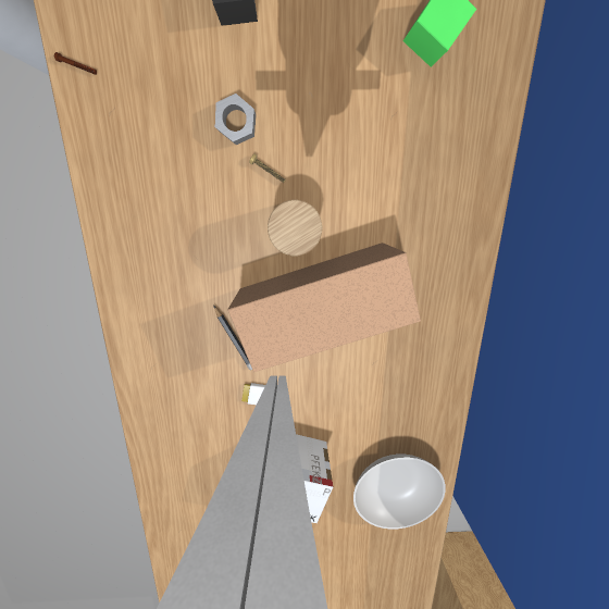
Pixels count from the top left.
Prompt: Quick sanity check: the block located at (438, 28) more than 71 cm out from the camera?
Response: no

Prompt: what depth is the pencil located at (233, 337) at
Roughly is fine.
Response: about 41 cm

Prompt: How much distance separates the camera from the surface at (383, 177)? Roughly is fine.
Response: about 37 cm

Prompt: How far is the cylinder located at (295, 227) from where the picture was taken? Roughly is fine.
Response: about 31 cm

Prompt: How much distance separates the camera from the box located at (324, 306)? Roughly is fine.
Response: about 32 cm

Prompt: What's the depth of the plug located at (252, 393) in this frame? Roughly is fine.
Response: about 44 cm

